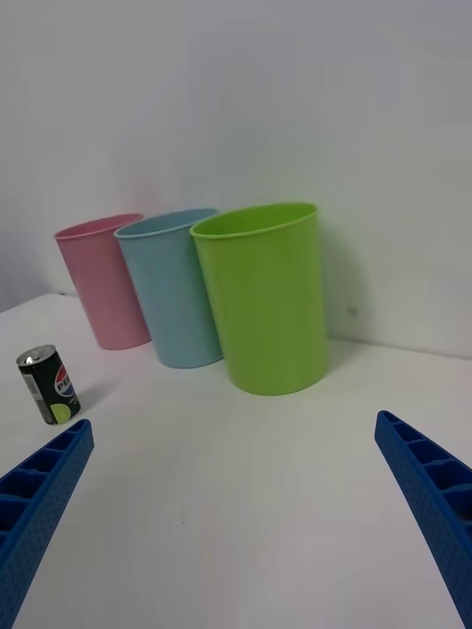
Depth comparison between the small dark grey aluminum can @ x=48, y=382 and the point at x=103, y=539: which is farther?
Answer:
The farther one is the small dark grey aluminum can @ x=48, y=382.
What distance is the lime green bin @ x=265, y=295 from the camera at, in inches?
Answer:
I'd say 17.7 in.
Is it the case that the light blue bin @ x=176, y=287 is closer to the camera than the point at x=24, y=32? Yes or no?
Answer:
Yes
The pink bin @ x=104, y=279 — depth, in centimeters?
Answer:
The camera is 65.9 cm from the pink bin @ x=104, y=279.
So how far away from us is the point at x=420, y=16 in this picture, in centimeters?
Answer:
Close to 38.4 cm.
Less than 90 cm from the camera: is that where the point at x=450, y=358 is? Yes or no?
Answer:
Yes
